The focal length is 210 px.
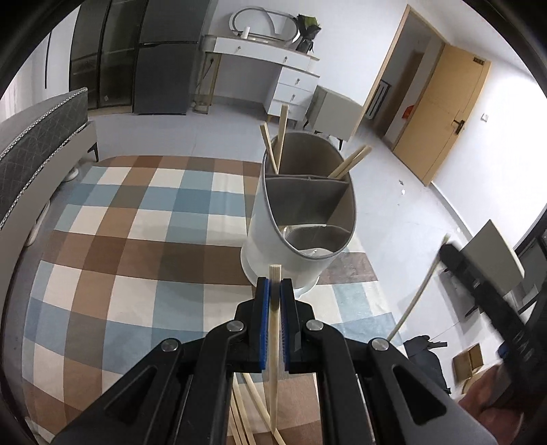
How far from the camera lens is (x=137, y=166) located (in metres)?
0.372

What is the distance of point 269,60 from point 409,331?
6.487ft

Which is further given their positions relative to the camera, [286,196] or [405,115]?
[405,115]

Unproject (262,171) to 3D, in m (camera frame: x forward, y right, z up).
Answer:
(0.191, -0.010, 0.058)

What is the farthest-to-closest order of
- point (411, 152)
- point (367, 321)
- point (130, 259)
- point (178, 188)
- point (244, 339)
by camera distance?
point (411, 152), point (178, 188), point (367, 321), point (130, 259), point (244, 339)

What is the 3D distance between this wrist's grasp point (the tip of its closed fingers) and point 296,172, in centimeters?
15.0

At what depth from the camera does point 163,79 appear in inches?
45.29

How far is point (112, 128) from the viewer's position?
1.094 m

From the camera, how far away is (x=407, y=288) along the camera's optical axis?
2.836 ft

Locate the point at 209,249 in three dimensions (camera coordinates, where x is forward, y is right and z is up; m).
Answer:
(0.298, -0.092, -0.023)

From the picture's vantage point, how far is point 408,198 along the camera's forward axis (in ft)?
5.226

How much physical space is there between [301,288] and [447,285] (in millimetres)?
1364

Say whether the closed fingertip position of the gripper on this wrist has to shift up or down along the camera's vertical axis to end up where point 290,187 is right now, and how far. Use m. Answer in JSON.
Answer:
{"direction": "up", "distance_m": 0.081}

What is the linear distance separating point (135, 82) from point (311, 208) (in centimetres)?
182.3

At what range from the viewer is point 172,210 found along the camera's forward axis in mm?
324

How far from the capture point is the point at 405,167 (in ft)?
7.733

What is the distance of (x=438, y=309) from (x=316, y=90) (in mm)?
1944

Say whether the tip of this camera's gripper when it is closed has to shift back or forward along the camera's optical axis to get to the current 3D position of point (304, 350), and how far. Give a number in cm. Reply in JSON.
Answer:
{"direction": "back", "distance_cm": 6.5}

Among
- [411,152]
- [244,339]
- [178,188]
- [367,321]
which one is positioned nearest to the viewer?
[244,339]

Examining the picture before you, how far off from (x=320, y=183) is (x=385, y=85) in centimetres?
452.2

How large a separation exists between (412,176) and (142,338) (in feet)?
9.377

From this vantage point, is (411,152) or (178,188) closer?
(178,188)

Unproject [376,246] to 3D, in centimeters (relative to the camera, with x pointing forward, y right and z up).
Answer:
(99.4, 53.7, -6.5)

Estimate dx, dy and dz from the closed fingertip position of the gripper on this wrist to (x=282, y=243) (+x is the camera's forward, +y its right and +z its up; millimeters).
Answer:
(61, 9, 26)

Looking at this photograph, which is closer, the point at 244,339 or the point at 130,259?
the point at 244,339

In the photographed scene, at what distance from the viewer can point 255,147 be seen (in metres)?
1.333

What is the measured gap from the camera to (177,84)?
1230 millimetres
